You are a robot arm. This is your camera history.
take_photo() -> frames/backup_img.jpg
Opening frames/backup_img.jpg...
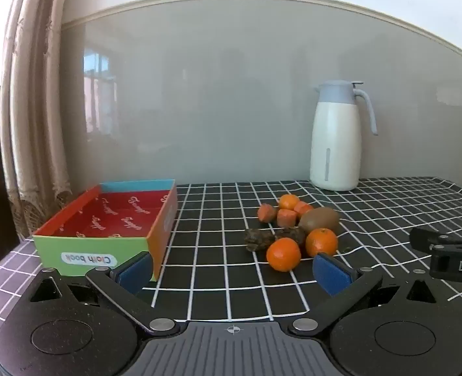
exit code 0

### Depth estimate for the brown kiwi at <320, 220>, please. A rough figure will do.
32 centimetres

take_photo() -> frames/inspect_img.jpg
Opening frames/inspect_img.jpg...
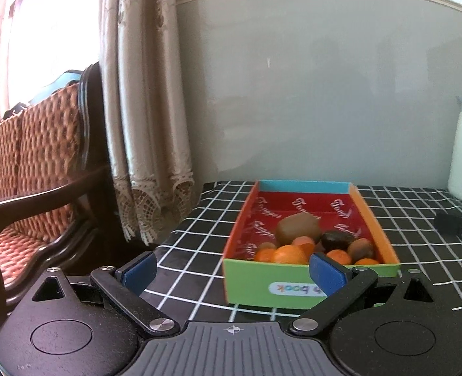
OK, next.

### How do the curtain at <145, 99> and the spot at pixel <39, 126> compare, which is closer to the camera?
The curtain at <145, 99>

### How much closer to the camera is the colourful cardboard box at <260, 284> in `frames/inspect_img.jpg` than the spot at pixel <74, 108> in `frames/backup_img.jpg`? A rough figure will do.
37 centimetres

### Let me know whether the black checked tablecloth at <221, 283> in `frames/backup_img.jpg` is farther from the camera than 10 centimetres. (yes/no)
Yes

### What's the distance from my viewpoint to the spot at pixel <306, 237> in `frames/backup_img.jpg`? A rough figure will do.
31 centimetres

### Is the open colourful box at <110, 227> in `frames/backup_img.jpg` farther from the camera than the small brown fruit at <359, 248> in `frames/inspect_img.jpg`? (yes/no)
Yes

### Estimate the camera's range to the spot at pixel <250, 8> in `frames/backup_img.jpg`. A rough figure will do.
52 centimetres

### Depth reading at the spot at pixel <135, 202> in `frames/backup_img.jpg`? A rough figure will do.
45 centimetres

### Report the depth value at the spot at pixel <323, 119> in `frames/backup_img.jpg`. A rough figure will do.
52 centimetres

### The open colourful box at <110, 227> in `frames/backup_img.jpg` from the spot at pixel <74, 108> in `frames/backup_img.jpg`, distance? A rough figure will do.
44 centimetres

